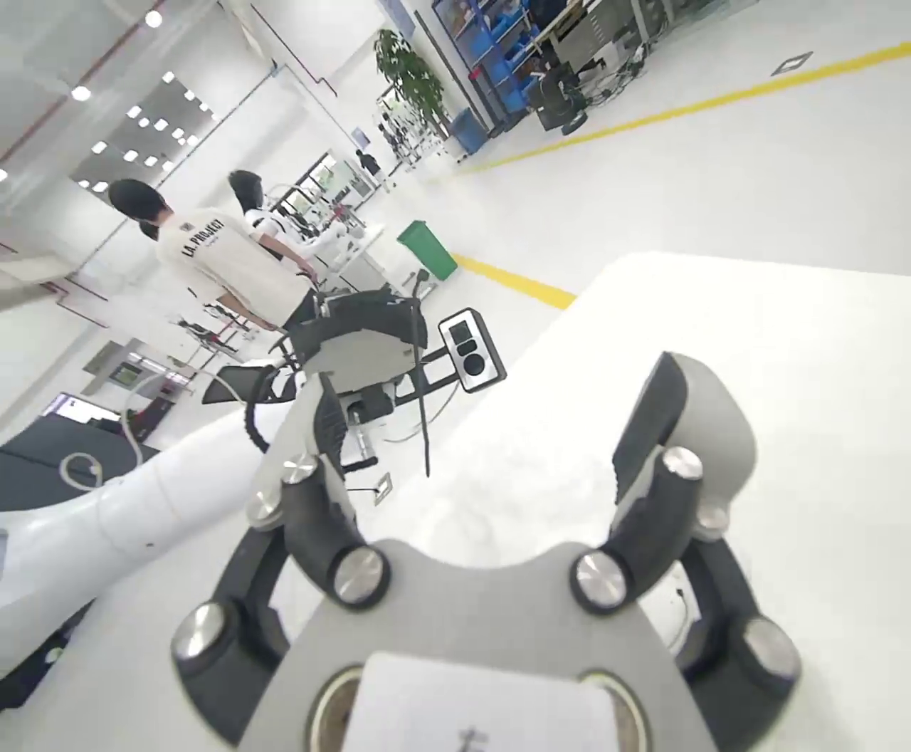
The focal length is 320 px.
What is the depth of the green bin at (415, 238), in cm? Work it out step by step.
Actual size ≈ 48.6 cm
Opposite edges: (408, 227), (452, 272)
Apparent size = √((452 - 408)² + (272 - 227)²) = 63 px
Depth = focal length × actual size / apparent size = 320 × 48.6 / 63 = 246.9 cm
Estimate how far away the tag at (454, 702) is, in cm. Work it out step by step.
Actual size ≈ 3.5 cm
Opposite edges: (355, 702), (611, 702)
Apparent size = 611 - 355 = 256 px
Depth = focal length × actual size / apparent size = 320 × 3.5 / 256 = 4.4 cm
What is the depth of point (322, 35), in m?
4.89
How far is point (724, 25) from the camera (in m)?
2.36
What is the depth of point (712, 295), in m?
0.36
